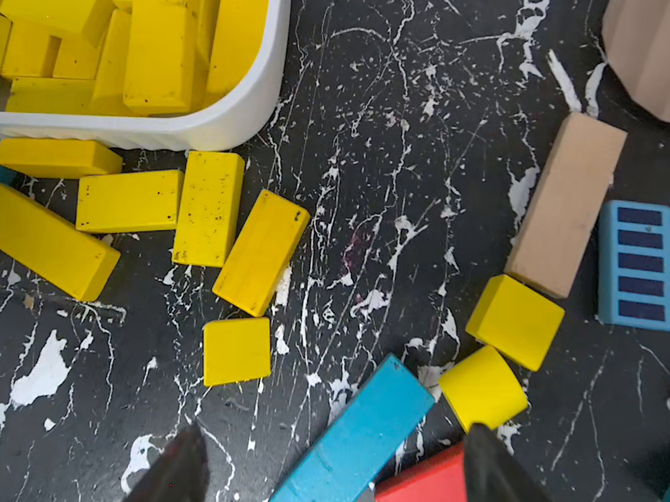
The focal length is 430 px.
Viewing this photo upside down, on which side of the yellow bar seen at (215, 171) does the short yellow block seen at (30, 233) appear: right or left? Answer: right
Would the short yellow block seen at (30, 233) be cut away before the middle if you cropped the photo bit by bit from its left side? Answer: yes
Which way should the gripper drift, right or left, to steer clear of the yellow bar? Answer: right
